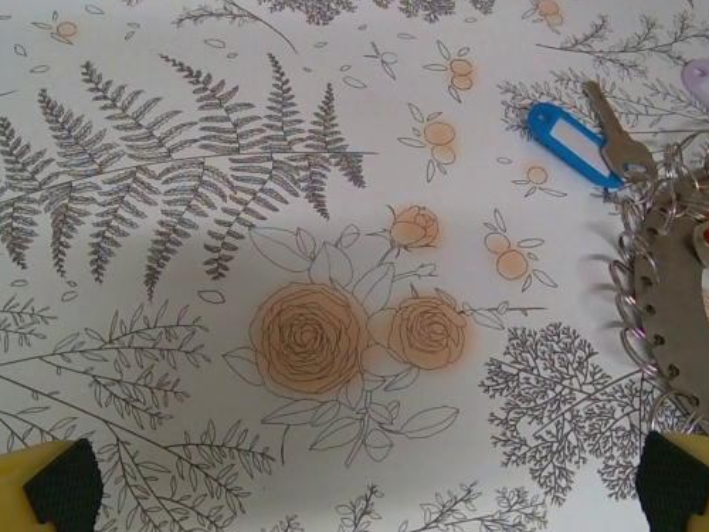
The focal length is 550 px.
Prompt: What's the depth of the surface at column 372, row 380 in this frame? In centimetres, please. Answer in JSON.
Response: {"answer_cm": 18.5}

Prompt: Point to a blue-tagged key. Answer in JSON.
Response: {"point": [567, 142]}

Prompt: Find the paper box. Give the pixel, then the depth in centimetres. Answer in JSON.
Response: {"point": null, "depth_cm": null}

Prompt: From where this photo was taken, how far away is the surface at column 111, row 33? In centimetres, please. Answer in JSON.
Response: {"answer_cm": 22.3}

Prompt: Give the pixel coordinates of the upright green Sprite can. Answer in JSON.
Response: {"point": null}

